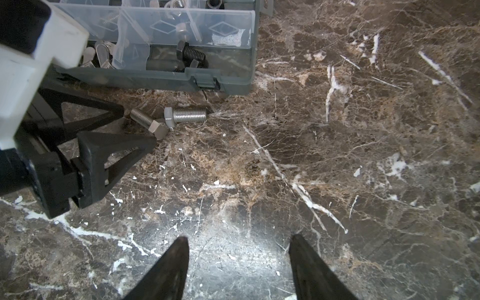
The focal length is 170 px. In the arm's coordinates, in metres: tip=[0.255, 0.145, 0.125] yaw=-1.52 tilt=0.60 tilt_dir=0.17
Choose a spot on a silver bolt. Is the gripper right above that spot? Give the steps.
Silver bolt: pixel (175, 116)
Where the gripper would land: (247, 205)
Error right in the image ≈ -0.089 m
Error up in the image ≈ 0.102 m
Image right, in the arm's axes = (cos(yaw), sin(yaw)) = (cos(-1.52), sin(-1.52)) = (0.051, -0.999)
Image up, in the arm's axes = (-sin(yaw), cos(yaw)) = (0.999, 0.051)
Move = error right × image right + error up × image up = -0.089 × (0.051, -0.999) + 0.102 × (0.999, 0.051) = (0.097, 0.094) m
Goal = tip + move = (0.255, 0.145) + (0.097, 0.094) = (0.352, 0.239) m
Distance to move = √(0.097² + 0.094²) = 0.135 m
Lined up (within 0.02 m)? 0.135 ≥ 0.02, so no
